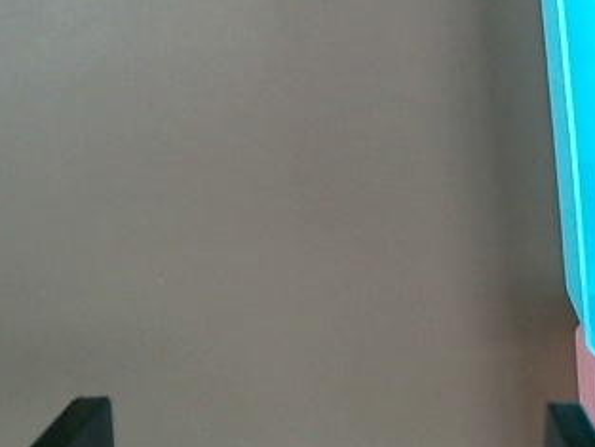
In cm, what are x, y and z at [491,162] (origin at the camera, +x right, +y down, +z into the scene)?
(15.4, -4.8, 57.1)

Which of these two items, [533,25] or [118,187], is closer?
[533,25]

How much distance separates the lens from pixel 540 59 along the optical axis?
547 mm

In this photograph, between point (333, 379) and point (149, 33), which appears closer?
point (149, 33)

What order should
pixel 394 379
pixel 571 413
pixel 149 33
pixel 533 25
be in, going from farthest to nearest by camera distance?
1. pixel 394 379
2. pixel 149 33
3. pixel 533 25
4. pixel 571 413

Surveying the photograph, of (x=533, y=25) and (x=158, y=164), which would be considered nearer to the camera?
(x=533, y=25)

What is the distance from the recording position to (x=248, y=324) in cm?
62.8

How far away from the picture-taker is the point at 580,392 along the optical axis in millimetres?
602

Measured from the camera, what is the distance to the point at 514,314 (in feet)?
1.956

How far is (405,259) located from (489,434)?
16.7 centimetres

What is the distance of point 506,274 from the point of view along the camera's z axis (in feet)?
1.934

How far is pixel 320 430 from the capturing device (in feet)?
2.102

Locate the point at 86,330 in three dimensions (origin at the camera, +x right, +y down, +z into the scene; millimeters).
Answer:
(-173, 87, 647)

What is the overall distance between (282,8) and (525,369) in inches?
13.94

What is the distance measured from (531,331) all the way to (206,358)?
270 mm

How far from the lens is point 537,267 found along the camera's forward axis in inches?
23.03

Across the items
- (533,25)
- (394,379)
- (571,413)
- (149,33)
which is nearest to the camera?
(571,413)

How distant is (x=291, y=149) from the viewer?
1.935ft

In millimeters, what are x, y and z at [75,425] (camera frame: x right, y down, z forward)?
(-40, 37, 145)

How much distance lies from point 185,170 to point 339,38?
0.162 meters

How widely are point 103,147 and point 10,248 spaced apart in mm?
117

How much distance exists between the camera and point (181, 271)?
2.049 ft

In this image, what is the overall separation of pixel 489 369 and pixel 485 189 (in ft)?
0.500
